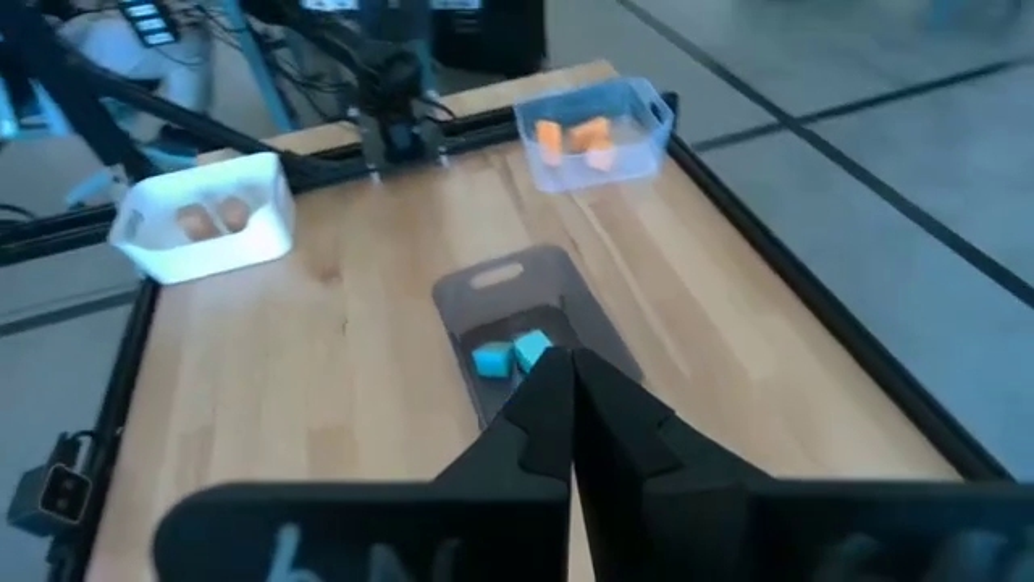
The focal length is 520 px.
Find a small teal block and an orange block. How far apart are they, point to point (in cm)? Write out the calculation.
Small teal block: at (529, 341), depth ≈ 52.1 cm
Orange block: at (590, 131), depth ≈ 77.0 cm
Gap in the image plane ≈ 30.0 cm
Depth gap = 77.0 - 52.1 = 24.9 cm
Total distance = √(gap in the image plane² + depth gap²) = √(30.0² + 24.9²) = 39.0 cm
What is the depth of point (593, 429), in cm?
7.8
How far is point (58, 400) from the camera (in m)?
1.606
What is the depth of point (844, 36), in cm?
274.3
